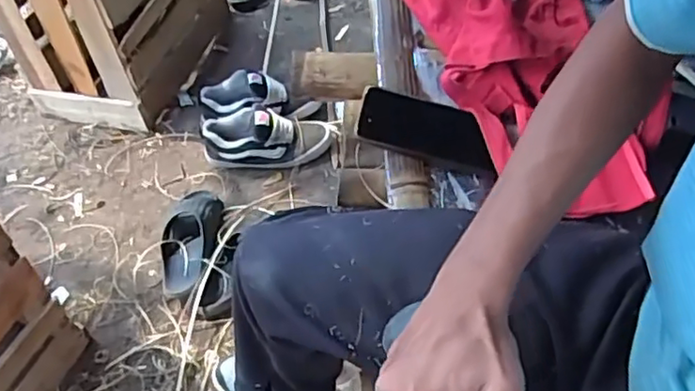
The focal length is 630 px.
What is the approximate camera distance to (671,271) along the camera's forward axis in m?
0.424

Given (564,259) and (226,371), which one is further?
(226,371)

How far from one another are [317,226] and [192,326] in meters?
0.631

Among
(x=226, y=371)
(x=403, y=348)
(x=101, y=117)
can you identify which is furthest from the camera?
(x=101, y=117)

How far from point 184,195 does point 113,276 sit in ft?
0.717

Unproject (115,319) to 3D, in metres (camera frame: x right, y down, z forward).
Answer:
(-0.430, 0.229, 1.165)

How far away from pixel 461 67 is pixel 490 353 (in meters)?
0.434

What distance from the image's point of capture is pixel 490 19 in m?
0.702

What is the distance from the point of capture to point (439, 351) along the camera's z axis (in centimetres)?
38.3

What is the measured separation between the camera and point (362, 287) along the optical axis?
551 millimetres

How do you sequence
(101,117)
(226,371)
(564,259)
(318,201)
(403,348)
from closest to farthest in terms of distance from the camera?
(403,348) < (564,259) < (226,371) < (318,201) < (101,117)

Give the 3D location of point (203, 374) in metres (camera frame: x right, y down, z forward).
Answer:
(-0.253, 0.314, 1.100)

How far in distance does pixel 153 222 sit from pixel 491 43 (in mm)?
821

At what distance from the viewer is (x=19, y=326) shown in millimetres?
993

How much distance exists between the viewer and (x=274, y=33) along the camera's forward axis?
1627 millimetres

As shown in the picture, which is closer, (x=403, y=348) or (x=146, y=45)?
(x=403, y=348)

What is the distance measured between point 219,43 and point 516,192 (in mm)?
1344

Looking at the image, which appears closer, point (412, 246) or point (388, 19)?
point (412, 246)

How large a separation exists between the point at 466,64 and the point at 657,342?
1.275ft

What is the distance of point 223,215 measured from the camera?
1.234 m

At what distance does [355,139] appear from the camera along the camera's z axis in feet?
2.258

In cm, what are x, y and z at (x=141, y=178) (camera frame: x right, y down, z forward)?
(-44.9, -3.8, 136.6)

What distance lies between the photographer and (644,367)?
44.8 centimetres
